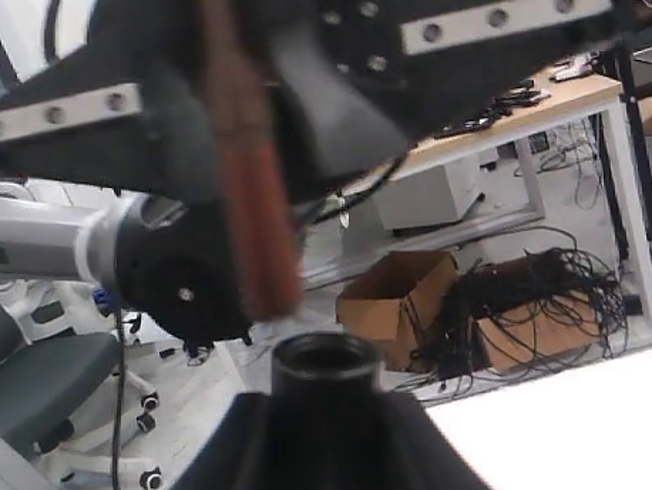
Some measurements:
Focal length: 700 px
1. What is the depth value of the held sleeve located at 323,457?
10 centimeters
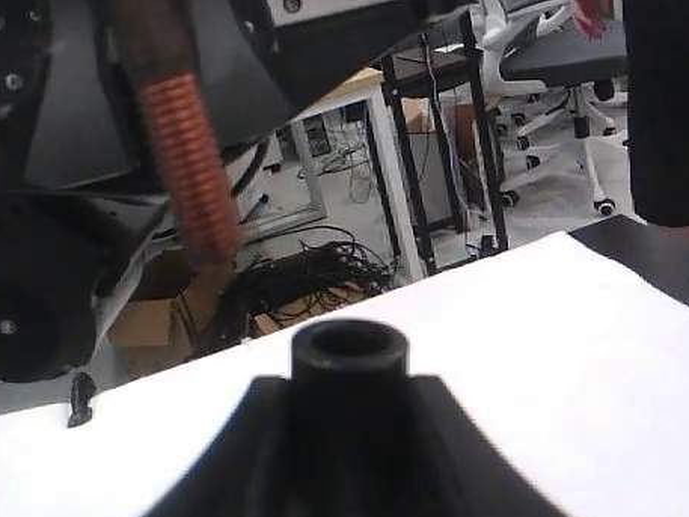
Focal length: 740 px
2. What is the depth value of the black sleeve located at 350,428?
11 centimeters
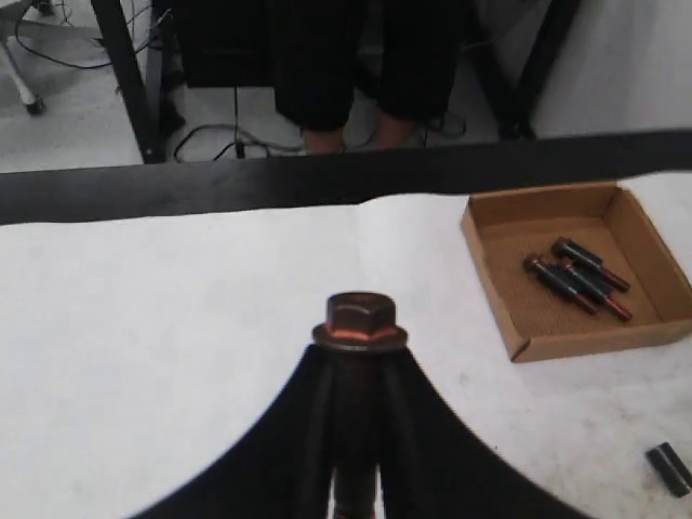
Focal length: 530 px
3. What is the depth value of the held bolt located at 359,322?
11 centimeters
